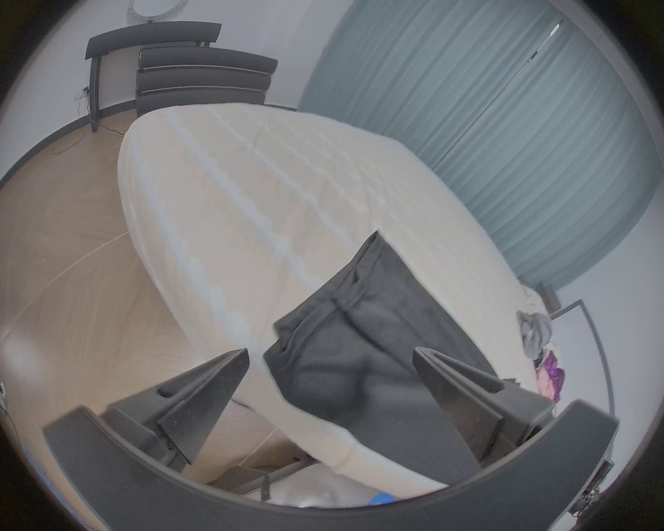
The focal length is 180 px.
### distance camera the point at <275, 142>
About 268 millimetres.

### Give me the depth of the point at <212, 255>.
About 131 millimetres.

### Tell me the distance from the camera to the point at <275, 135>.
About 284 millimetres.

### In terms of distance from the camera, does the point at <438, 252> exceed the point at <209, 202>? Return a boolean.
True

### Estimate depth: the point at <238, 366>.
About 84 millimetres.

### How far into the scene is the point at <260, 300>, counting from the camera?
About 134 millimetres.

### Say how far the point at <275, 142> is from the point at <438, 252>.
About 379 millimetres.

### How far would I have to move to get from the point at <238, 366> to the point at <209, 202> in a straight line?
About 153 millimetres.

